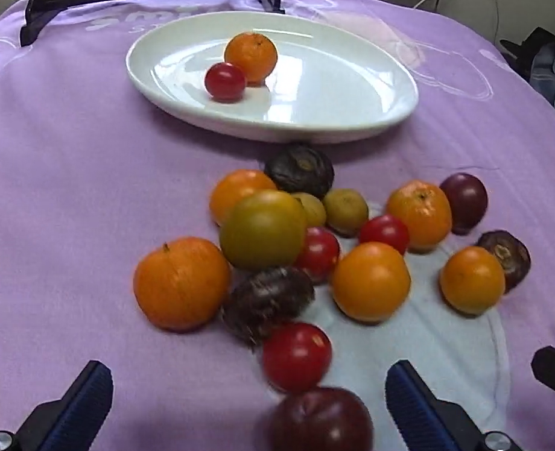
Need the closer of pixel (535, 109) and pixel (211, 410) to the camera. pixel (211, 410)
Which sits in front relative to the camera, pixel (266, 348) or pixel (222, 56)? pixel (266, 348)
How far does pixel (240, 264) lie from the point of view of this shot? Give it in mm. 161 millimeters
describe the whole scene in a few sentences A table with a purple cloth holds a loose cluster of orange, red, greenish and dark fruits or fruit-like items. Behind them is a white oval-looking plate with one orange fruit and one small red one on it. Dark gripper fingers show at the lower left and lower right edges.
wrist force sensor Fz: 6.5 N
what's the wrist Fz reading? The wrist Fz reading is 6.5 N.
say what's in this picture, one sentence A bunch of small round fruits in orange, red, green and dark colours sits on a purple tablecloth, with a white plate behind them.
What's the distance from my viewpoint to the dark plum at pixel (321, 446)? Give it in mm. 108 millimeters
